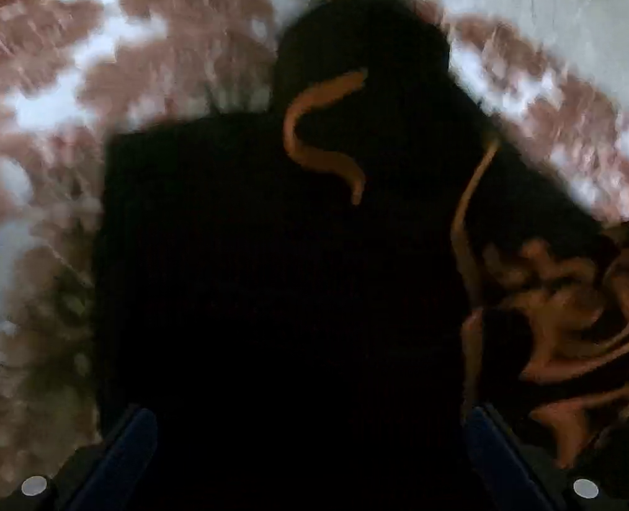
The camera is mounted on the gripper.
Input: Does the spot at pixel (408, 201) lie farther from the camera than the spot at pixel (51, 357)?
Output: Yes.
Input: Tell me the distance between the large black garment at (272, 297) and the spot at pixel (456, 30). Measure in millimeters. No need to be exact.
Output: 624
Input: how far between the spot at pixel (556, 41) and the spot at pixel (112, 209)
Measure in millimeters. No need to be exact.
Output: 872
Input: the spot at pixel (378, 77) further from lens than the large black garment at (272, 297)
Output: Yes.
Input: Does the spot at pixel (60, 304) or the spot at pixel (456, 30) sit farther from the camera?
Output: spot at pixel (456, 30)
Input: distance the spot at pixel (51, 357) and the spot at pixel (378, 77)
Measure in millimeters. No need to be exact.
Output: 331
Input: Is the spot at pixel (112, 209) at less than 300 millimetres from the camera?
Output: Yes.
